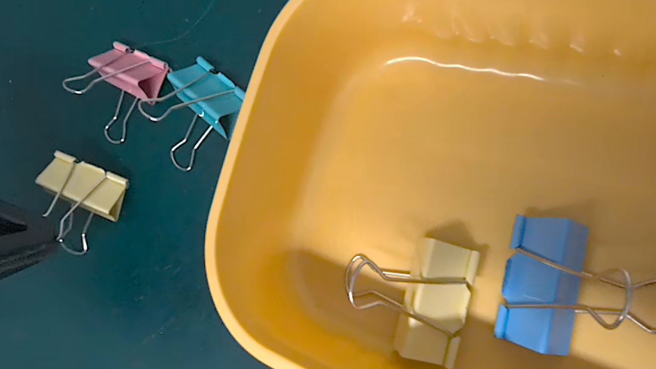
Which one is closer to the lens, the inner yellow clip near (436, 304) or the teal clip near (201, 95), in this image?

In the comparison between the inner yellow clip near (436, 304) and the teal clip near (201, 95), the closer to the camera is the inner yellow clip.

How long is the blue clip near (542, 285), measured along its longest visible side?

Measured end to end, the blue clip near (542, 285) is approximately 5.3 cm.

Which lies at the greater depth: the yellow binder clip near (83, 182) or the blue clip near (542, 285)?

Checking the yellow binder clip near (83, 182) against the blue clip near (542, 285), the farther from the camera turns out to be the yellow binder clip.

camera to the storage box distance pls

Relative to the camera, the storage box sits at a depth of 23.1 cm.

